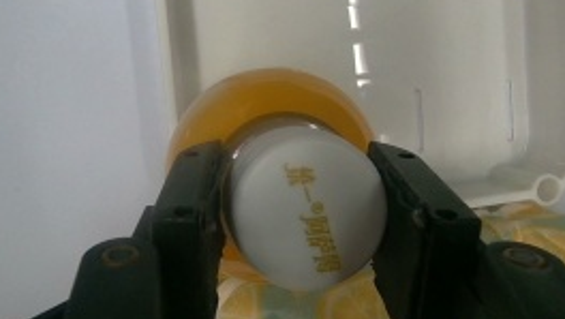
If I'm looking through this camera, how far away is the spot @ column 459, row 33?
26.6cm
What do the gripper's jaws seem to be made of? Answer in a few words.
Dark, hard plastic
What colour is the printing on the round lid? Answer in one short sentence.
The printing on the lid is gold.
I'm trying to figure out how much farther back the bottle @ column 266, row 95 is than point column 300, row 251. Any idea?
3.6cm
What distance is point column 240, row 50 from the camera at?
24.5cm
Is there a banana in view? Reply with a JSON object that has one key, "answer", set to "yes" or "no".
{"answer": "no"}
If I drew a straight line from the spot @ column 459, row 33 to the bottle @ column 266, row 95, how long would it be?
17.9cm
